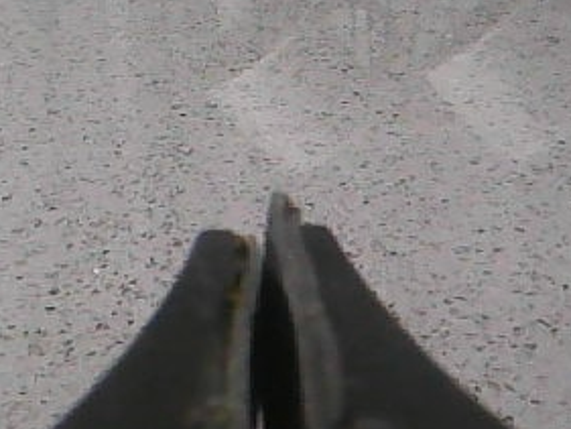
Figure out whether point (494, 360) or point (248, 11) is nearer the camera.
Answer: Point (494, 360).
I'd like the distance from the camera to point (90, 161).
Answer: Roughly 33.0 centimetres.
I'd like the distance from the camera to point (246, 273).
Answer: Roughly 10.8 centimetres.
Is point (157, 19) or point (84, 222) the nearer one?
Answer: Point (84, 222).
i need the depth for point (301, 184)
Answer: Roughly 31.6 centimetres.
Estimate, in the real 3D scene, the distance from point (157, 19) to point (494, 360).
Answer: Roughly 25.8 centimetres.
how far is point (246, 273) from point (301, 184) in real life
Answer: Roughly 20.8 centimetres.
